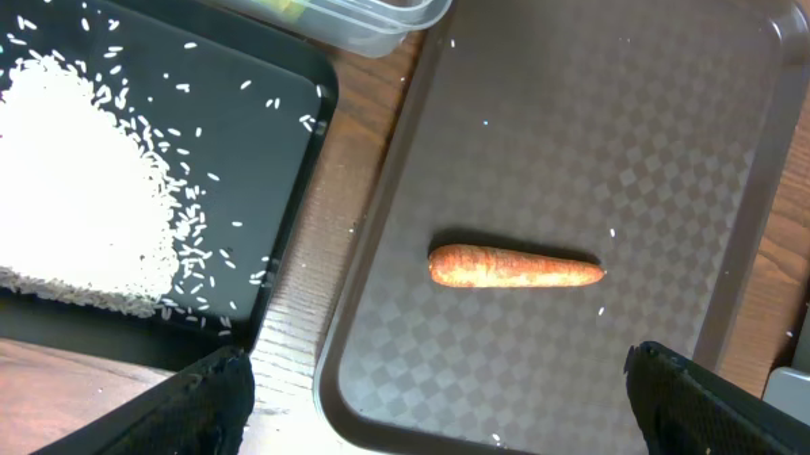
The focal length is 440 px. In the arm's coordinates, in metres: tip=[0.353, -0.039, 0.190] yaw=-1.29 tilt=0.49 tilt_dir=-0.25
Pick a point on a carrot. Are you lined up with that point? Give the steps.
Carrot: pixel (467, 266)
Where the gripper would land: (354, 251)
Error right in the image ≈ 0.069 m
Error up in the image ≈ -0.009 m
Image right, in the arm's axes = (cos(yaw), sin(yaw)) = (cos(-1.29), sin(-1.29)) = (0.277, -0.961)
Image up, in the arm's axes = (-sin(yaw), cos(yaw)) = (0.961, 0.277)
Move = error right * image right + error up * image up = 0.069 * (0.277, -0.961) + (-0.009) * (0.961, 0.277) = (0.010, -0.069) m
Target = tip + move = (0.353, -0.039) + (0.010, -0.069) = (0.363, -0.108) m
Length of the move = sqrt(0.010^2 + (-0.069)^2) = 0.070 m
Lined up (within 0.02 m)? 0.070 >= 0.02, so no
